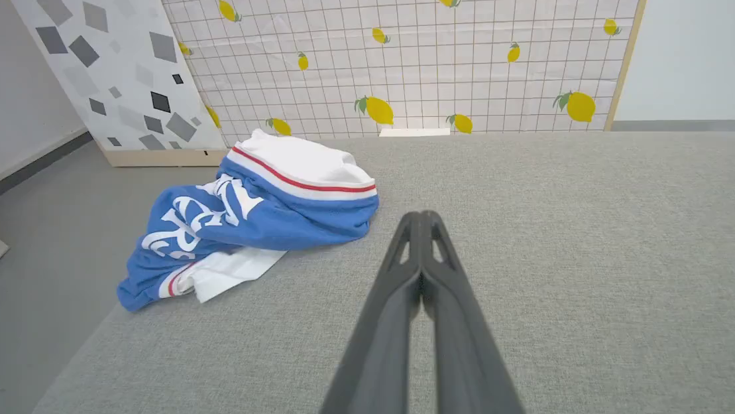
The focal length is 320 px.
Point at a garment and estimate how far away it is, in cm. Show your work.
Position in the image: (289, 199)
Edge pixels: (133, 253), (355, 165)
Apparent size = sqrt((355 - 133)**2 + (253 - 165)**2) = 239 px
Real size ~ 21.2 cm
Distance from the camera = focal length * real size / apparent size = 320 * 21.2 / 239 = 28.4 cm
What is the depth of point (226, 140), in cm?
111.2
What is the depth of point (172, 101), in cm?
103.9
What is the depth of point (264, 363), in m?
0.226
